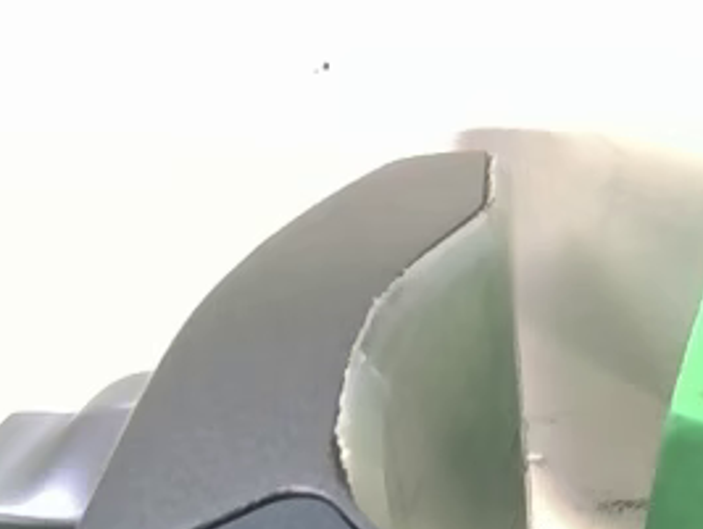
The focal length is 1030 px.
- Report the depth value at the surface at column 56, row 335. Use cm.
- 21.8 cm.
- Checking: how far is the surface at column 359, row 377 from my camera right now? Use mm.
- 84 mm.
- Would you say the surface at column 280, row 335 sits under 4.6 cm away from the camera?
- No.
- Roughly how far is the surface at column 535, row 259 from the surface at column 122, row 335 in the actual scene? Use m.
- 0.092 m.
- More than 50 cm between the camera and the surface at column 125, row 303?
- No.
